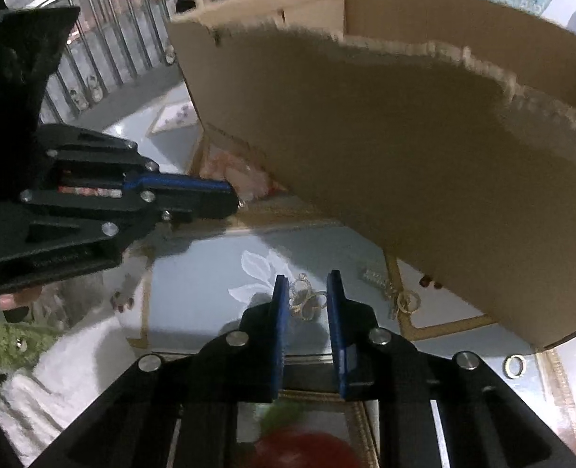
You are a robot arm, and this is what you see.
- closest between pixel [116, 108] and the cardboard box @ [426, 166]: The cardboard box @ [426, 166].
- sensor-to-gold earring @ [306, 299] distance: 14 cm.
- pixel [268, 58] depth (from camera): 11 cm.
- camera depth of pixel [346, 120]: 10 cm.
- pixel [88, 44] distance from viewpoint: 147 cm.
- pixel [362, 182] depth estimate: 13 cm.
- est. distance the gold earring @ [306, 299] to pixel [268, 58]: 12 cm.
